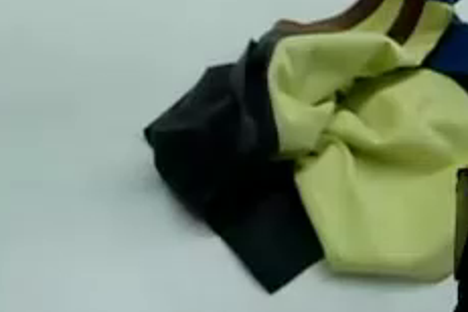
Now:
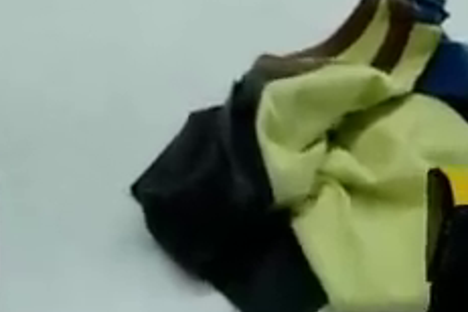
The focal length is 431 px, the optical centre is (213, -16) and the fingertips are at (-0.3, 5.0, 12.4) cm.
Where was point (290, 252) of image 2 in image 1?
[291, 203]
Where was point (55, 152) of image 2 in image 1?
[71, 101]
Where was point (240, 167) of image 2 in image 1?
[249, 117]
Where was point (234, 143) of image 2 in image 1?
[246, 95]
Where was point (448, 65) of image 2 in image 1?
[459, 45]
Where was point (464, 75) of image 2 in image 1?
out of view
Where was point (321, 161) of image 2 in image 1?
[328, 120]
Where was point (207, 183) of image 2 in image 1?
[217, 130]
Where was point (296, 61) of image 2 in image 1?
[313, 27]
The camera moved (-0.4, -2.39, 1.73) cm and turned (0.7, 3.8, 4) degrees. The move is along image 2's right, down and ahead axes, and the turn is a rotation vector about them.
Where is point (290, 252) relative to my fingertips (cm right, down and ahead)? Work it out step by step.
Same point in image 1: (291, 203)
Lens distortion: too large to triangulate
Estimated depth ≈ 20.7 cm
Right of the camera ≈ 4.4 cm
Down from the camera ≈ 15.1 cm
From the fingertips = (right, down, depth) − fingertips = (4.4, 15.1, 20.7) − (-0.3, 5.0, 12.4) = (4.7, 10.1, 8.3) cm
Would closing now pinch that exact spot? no
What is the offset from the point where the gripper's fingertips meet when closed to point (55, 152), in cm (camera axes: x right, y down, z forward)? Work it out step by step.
Same point in image 1: (71, 101)
Lens distortion: too large to triangulate
Estimated depth ≈ 26.1 cm
Right of the camera ≈ -10.7 cm
Down from the camera ≈ 11.4 cm
From the fingertips = (right, down, depth) − fingertips = (-10.7, 11.4, 26.1) − (-0.3, 5.0, 12.4) = (-10.4, 6.4, 13.7) cm
Would closing now pinch that exact spot? no
